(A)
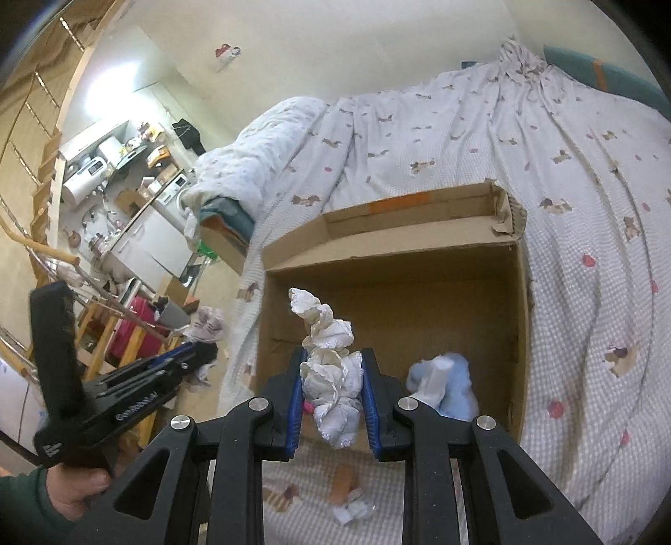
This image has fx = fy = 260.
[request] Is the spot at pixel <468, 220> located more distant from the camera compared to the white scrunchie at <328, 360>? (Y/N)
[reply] Y
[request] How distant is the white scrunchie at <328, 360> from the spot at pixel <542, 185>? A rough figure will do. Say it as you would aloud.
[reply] fifty centimetres
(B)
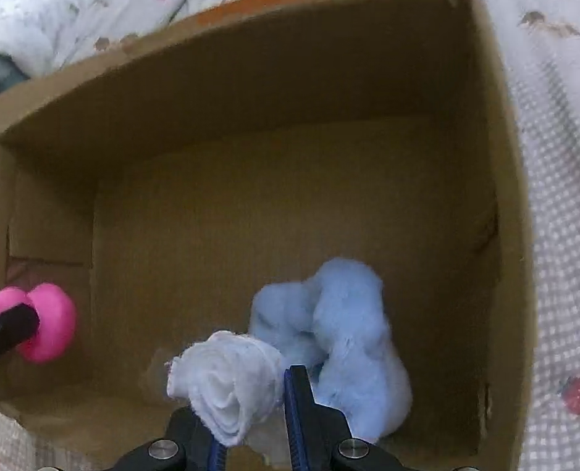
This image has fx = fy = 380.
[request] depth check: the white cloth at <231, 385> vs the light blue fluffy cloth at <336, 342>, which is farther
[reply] the light blue fluffy cloth
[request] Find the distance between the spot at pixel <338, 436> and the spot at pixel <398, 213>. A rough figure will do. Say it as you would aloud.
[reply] fourteen centimetres
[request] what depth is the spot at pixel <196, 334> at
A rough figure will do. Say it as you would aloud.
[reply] twenty-three centimetres
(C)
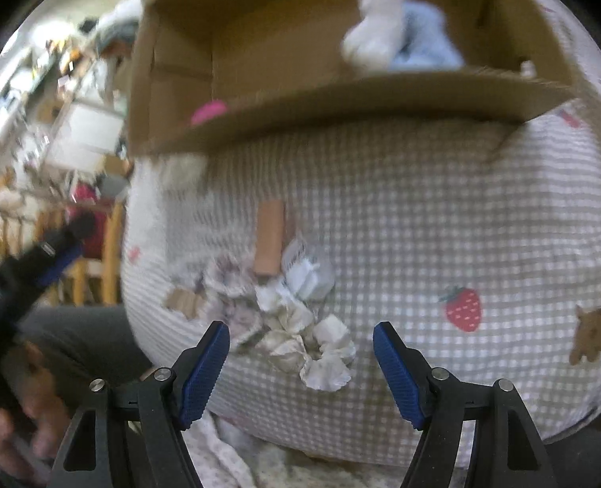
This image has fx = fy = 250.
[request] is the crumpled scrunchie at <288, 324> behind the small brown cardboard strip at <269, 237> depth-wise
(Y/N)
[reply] N
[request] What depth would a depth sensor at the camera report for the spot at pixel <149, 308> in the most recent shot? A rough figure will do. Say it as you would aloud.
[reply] twenty-two centimetres
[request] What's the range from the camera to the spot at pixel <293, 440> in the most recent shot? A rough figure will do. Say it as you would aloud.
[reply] thirteen centimetres
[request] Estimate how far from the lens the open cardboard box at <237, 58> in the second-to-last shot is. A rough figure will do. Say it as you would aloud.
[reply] sixteen centimetres
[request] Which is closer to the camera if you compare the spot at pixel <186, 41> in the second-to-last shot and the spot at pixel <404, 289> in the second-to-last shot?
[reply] the spot at pixel <186, 41> in the second-to-last shot
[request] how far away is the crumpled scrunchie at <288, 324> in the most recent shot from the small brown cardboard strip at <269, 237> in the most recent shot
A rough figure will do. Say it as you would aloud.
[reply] six centimetres
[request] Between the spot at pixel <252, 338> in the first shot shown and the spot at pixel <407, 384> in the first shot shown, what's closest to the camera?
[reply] the spot at pixel <407, 384> in the first shot shown
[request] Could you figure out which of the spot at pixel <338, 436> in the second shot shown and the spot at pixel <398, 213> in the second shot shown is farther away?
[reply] the spot at pixel <398, 213> in the second shot shown
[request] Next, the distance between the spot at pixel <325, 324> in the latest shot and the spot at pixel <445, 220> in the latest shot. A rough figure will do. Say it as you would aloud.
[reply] nine centimetres
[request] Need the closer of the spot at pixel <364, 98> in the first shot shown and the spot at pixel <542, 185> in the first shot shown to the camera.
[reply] the spot at pixel <542, 185> in the first shot shown
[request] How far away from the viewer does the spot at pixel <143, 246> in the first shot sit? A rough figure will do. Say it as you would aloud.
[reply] two hundred six centimetres
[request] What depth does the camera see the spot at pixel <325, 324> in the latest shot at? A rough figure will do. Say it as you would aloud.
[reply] twelve centimetres
